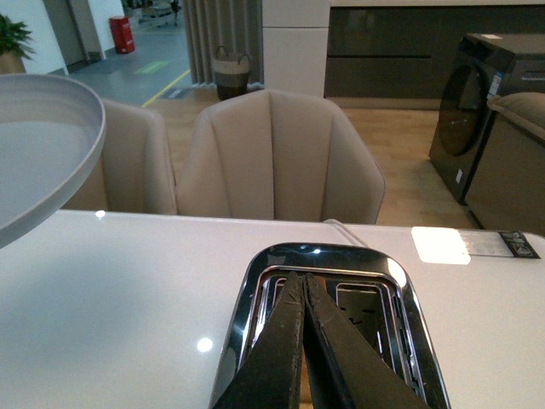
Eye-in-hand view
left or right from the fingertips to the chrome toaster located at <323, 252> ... right
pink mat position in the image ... Not found.
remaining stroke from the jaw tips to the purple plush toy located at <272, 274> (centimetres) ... Not in view.
